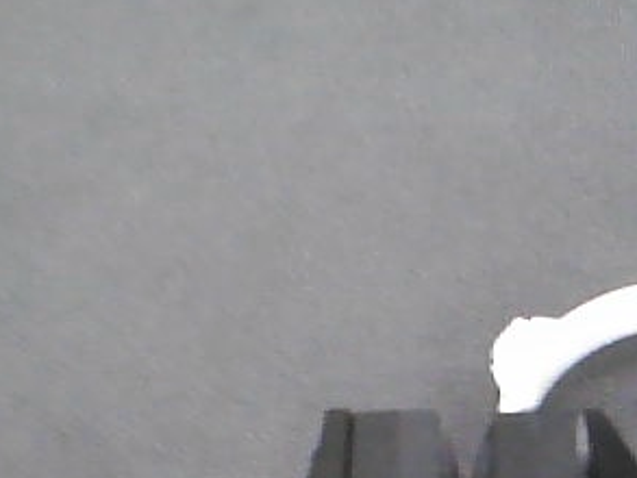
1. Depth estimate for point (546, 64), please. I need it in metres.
about 0.420 m
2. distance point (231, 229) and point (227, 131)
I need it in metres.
about 0.048 m
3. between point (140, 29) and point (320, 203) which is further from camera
point (140, 29)
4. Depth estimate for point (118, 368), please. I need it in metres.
about 0.388 m
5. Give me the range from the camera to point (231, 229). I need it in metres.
about 0.411 m
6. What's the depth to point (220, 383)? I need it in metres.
about 0.376 m
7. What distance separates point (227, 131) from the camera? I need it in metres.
about 0.438 m
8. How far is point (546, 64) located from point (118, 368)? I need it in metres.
about 0.199 m
